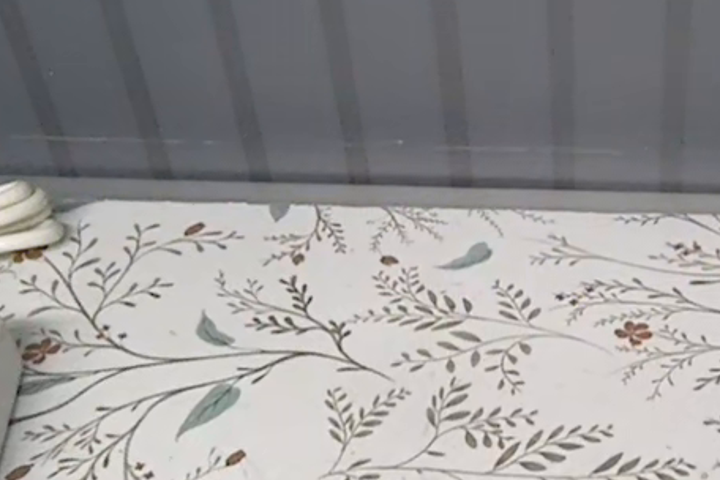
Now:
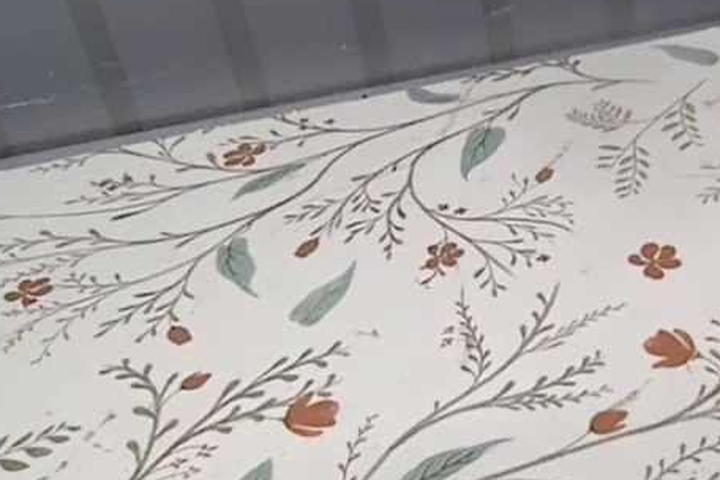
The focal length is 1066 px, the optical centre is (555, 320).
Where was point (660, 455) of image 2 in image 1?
out of view
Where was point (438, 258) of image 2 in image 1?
out of view
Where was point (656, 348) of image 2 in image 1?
out of view
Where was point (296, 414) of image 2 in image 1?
out of view
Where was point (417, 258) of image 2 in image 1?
out of view
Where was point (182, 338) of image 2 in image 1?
out of view
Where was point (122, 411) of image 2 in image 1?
out of view
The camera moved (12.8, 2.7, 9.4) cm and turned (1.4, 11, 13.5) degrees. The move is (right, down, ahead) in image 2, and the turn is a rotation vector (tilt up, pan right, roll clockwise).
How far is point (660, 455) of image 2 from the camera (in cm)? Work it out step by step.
In image 1: out of view, so can't triangulate
Depth by eye ≈ 28.4 cm
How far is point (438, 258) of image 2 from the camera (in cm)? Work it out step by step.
In image 1: out of view, so can't triangulate
Depth by eye ≈ 35.5 cm
